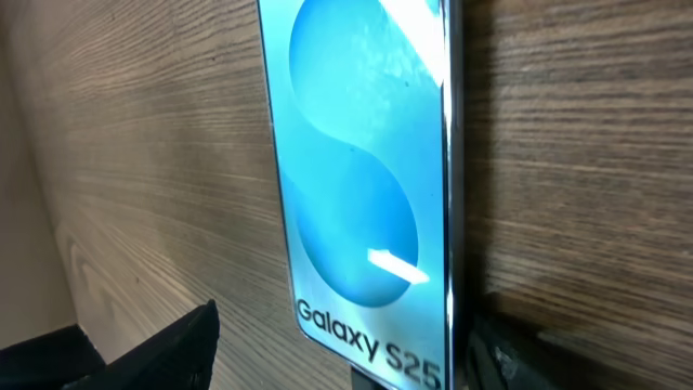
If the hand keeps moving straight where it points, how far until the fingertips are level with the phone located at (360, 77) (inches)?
1.0 in
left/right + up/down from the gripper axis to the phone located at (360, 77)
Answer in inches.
0.2 in right and 2.4 in up
